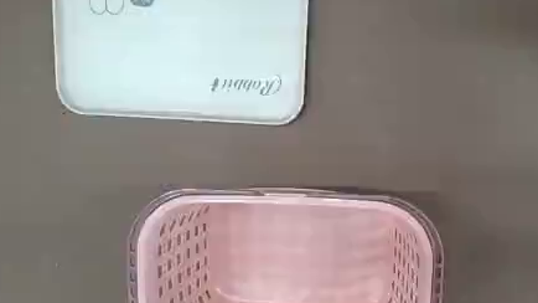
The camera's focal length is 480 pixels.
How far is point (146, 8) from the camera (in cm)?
58.3
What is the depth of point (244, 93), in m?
0.597
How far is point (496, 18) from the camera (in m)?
0.580
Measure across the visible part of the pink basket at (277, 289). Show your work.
True size: about 30.1 cm
Edges: (129, 283), (440, 295)
Size in the image = sqrt((440 - 129)^2 + (295 - 283)^2) = 311 px
